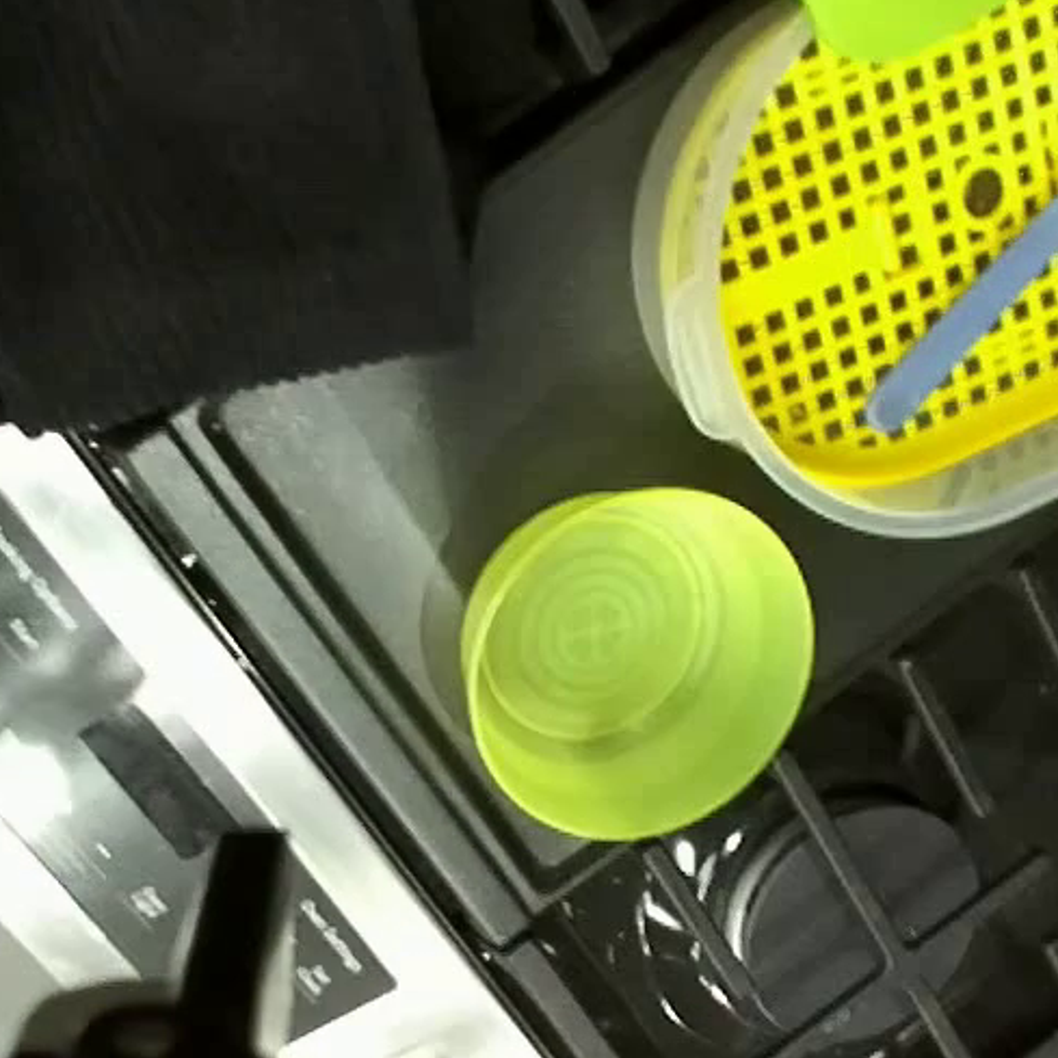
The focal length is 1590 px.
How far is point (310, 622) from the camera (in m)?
0.526
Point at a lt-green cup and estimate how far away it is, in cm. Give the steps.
Location: (641, 667)
Edges: (637, 490), (637, 840)
Apparent span = 840 − 490 = 350 px
Physical span ≈ 12.1 cm
Distance from the camera = focal length × physical span ÷ apparent span = 1590 × 12.1 ÷ 350 = 55.0 cm
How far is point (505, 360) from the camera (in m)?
0.507
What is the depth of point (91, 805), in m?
0.554
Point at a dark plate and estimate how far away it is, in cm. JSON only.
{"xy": [546, 384], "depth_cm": 51.3}
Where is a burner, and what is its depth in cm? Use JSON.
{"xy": [903, 873], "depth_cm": 67.1}
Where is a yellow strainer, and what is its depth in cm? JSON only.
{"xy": [892, 232], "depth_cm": 50.4}
